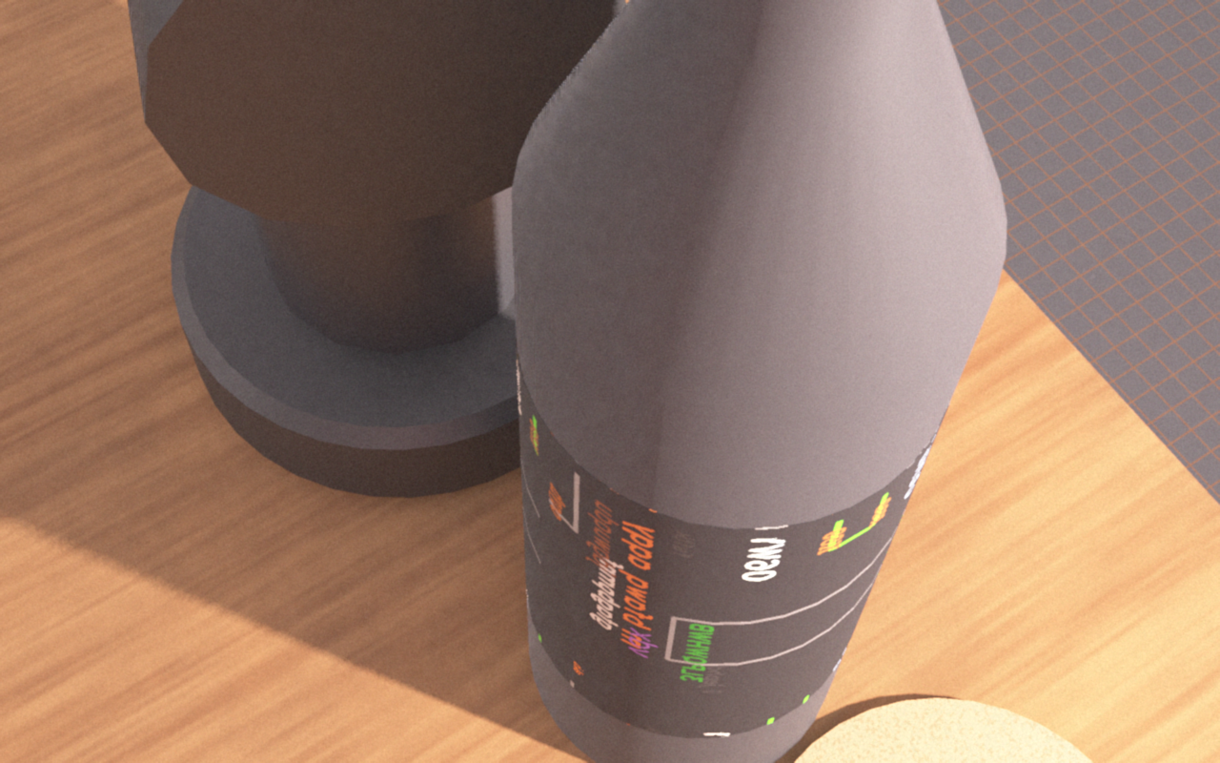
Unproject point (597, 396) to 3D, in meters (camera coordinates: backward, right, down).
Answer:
(-0.255, -0.002, 0.002)

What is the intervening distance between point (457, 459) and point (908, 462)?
0.168m

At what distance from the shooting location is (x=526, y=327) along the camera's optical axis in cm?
26.8

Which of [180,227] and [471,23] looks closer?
[471,23]

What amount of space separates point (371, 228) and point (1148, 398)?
4.046 feet

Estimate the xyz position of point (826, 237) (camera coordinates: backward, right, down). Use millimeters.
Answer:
(-225, 29, -19)

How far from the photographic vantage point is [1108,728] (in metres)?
0.416

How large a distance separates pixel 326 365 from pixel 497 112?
0.116 m

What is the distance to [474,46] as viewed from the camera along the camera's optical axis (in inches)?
12.09

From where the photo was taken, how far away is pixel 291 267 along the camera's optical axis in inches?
15.89

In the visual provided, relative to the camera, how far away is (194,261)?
1.420 ft

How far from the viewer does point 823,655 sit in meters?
0.351

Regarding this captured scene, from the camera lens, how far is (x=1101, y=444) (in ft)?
1.490

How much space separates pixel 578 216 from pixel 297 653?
213 mm

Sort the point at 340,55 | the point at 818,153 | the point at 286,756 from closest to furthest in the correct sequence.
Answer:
the point at 818,153, the point at 340,55, the point at 286,756

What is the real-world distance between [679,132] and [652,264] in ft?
0.068

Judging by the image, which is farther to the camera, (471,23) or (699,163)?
(471,23)

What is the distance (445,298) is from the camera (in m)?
0.405

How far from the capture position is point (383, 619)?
425mm

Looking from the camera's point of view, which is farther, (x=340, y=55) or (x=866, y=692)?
(x=866, y=692)

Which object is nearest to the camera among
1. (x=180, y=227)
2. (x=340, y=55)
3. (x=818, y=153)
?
(x=818, y=153)

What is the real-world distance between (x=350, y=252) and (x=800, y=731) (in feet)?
0.500

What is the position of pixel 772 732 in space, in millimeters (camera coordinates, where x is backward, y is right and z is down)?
(-382, 36, 78)
